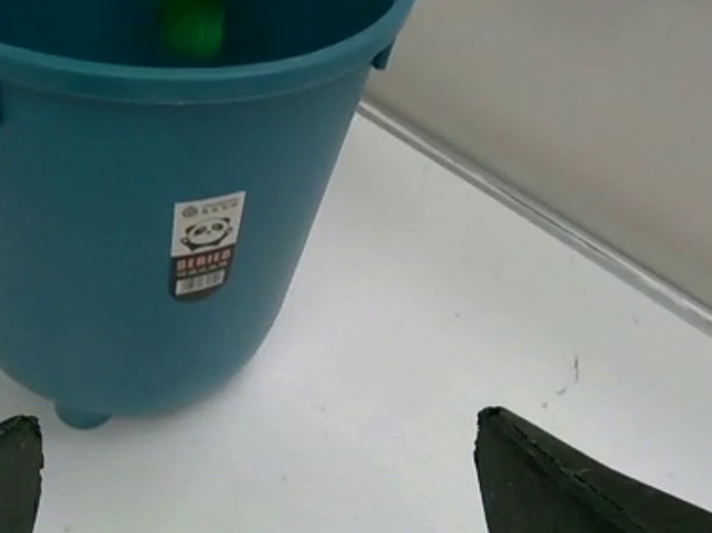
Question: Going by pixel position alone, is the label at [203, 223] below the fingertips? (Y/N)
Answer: N.

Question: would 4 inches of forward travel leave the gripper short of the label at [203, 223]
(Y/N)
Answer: Y

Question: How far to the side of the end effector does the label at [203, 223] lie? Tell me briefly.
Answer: 1 inch left, more or less.

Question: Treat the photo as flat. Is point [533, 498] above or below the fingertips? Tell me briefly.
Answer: Point [533, 498] appears below the fingertips in the photo.

